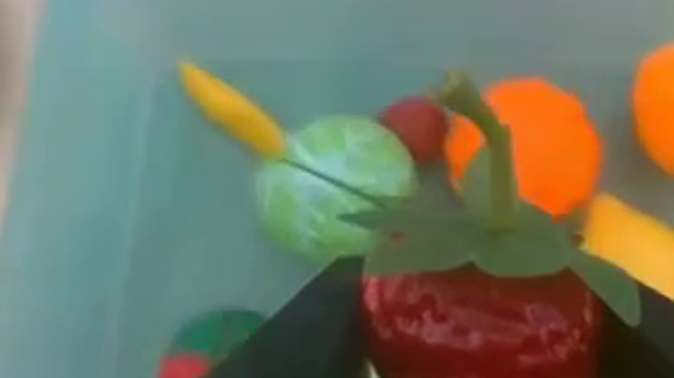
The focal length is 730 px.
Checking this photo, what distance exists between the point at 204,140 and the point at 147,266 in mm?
53

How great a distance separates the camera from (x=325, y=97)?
0.950ft

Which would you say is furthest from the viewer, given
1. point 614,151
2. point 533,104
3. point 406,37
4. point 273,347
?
point 406,37

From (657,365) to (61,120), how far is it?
0.901 feet

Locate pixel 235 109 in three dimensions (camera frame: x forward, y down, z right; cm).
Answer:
(28.1, -3.1, -3.8)

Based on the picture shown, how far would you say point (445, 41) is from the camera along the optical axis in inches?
11.51

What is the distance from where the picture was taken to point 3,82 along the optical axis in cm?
30.9

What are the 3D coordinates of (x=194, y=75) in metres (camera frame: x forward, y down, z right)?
(0.284, -0.044, -0.054)

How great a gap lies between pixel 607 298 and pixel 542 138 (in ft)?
0.515

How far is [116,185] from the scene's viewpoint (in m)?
0.290

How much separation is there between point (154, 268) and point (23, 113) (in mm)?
88

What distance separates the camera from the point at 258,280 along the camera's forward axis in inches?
10.71

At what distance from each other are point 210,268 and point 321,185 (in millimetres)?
64

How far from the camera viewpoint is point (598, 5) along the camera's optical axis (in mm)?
289

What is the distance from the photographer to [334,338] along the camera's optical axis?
0.259ft

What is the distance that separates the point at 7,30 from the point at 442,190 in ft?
0.645

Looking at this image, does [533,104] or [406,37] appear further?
[406,37]

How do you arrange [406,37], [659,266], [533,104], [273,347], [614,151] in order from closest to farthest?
1. [273,347]
2. [659,266]
3. [533,104]
4. [614,151]
5. [406,37]

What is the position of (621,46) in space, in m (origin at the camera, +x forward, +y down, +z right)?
(0.283, -0.057, 0.114)

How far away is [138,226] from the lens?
11.19 inches

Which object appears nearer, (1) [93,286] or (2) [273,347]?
(2) [273,347]

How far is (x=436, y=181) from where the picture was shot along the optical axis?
261 millimetres

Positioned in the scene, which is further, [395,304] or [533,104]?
[533,104]
